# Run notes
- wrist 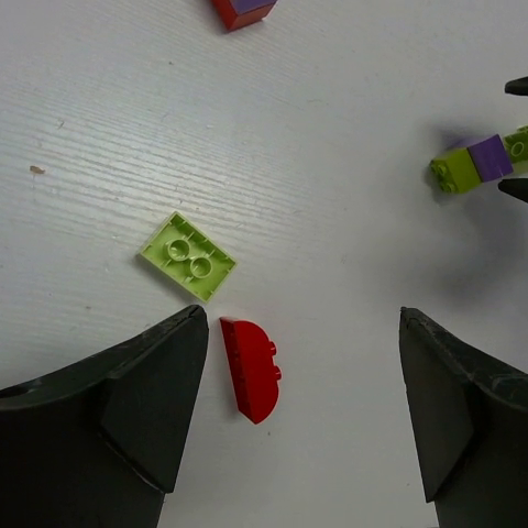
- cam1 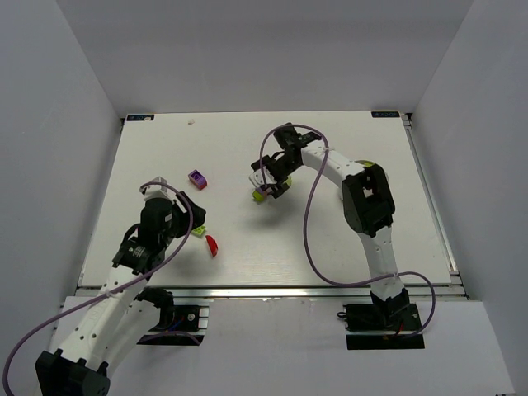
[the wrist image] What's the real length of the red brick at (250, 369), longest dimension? 6.1 centimetres
